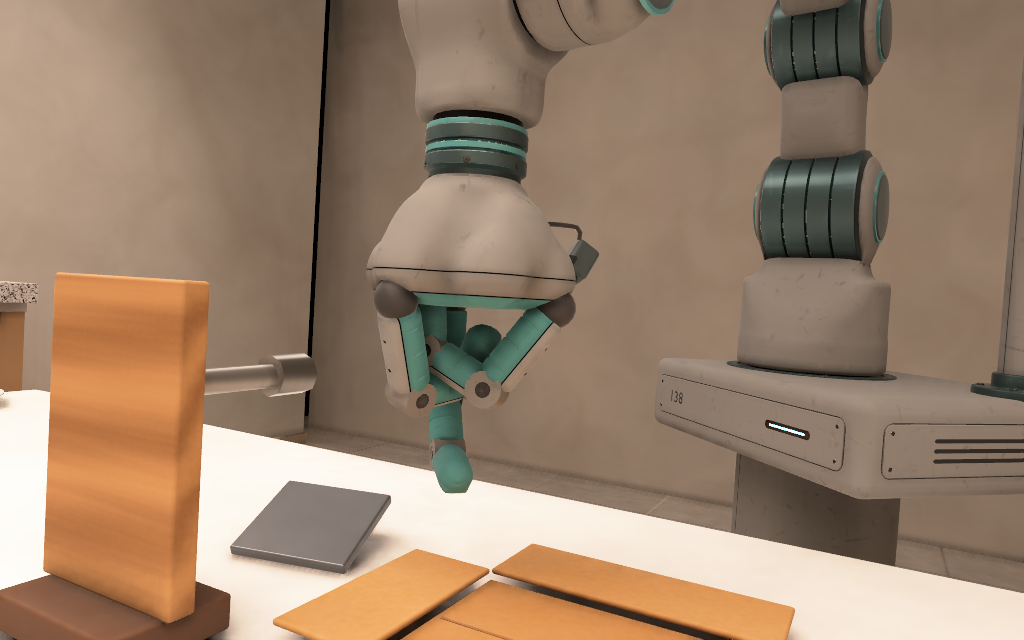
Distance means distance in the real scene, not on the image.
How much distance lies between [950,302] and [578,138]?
1962 millimetres

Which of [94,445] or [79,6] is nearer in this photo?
[94,445]

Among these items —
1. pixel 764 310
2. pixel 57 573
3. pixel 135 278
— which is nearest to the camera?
pixel 135 278

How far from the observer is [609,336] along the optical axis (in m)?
3.73

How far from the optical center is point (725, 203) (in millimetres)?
3447

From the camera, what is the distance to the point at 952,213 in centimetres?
299.9

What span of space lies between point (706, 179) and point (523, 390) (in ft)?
4.97

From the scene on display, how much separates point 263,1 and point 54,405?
12.997 ft

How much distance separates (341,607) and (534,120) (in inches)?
11.53

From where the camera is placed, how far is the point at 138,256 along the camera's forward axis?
3231mm

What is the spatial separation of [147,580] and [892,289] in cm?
334.9

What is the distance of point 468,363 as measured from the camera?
395 mm

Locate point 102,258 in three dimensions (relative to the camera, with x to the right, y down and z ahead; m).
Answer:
(-1.817, -0.273, 3.084)

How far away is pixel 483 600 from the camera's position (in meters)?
0.42

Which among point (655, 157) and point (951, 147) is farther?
point (655, 157)

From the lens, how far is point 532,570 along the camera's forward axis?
1.492 feet

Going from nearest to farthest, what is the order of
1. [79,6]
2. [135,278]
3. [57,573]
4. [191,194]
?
[135,278] < [57,573] < [79,6] < [191,194]

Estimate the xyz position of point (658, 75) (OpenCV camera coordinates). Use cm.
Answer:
(76.0, -126.9, 360.7)

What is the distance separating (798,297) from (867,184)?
0.13m

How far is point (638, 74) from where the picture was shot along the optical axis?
3.66m

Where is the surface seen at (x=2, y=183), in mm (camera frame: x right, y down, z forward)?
(-1992, -534, 2717)

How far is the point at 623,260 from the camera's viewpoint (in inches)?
145.47

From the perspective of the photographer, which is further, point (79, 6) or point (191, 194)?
point (191, 194)
